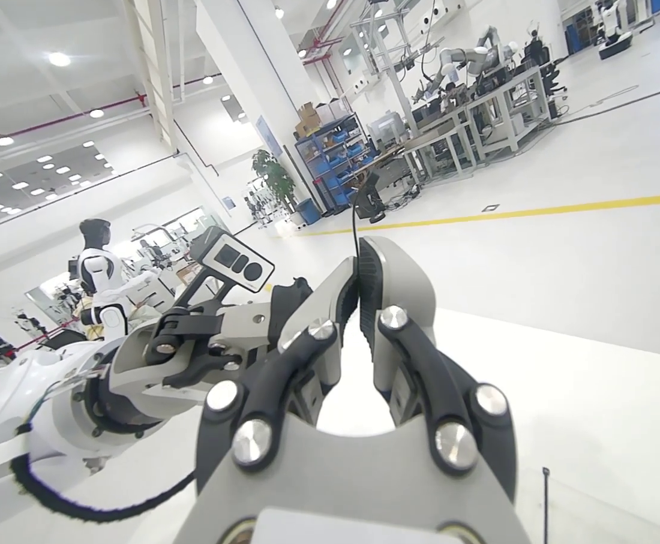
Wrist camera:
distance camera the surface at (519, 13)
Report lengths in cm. 394.6 centimetres
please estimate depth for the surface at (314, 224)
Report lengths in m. 5.283 metres
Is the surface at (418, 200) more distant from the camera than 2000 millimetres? yes
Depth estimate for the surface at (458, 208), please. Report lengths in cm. 257.3 centimetres
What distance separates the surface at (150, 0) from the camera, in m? 3.848 metres
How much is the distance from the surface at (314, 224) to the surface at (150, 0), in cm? 399.1 centimetres
